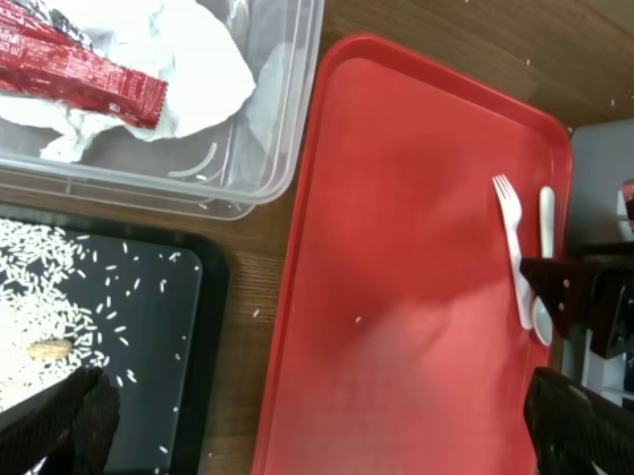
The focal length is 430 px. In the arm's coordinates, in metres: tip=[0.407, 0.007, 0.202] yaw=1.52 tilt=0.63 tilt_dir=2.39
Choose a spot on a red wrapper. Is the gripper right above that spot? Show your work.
Red wrapper: at (31, 60)
Going straight down, the gripper lands at: (187, 291)
Offset right in the image ≈ -0.082 m
Offset up in the image ≈ 0.123 m
Image right, in the arm's axes = (cos(yaw), sin(yaw)) = (cos(1.52), sin(1.52)) = (0.051, 0.999)
Image up, in the arm's axes = (-sin(yaw), cos(yaw)) = (-0.999, 0.051)
Move = offset right * image right + offset up * image up = -0.082 * (0.051, 0.999) + 0.123 * (-0.999, 0.051) = (-0.127, -0.076) m
Goal = tip + move = (0.407, 0.007) + (-0.127, -0.076) = (0.280, -0.069) m
Distance to move = sqrt((-0.127)^2 + (-0.076)^2) = 0.148 m
Lined up (within 0.02 m)? 0.148 >= 0.02, so no
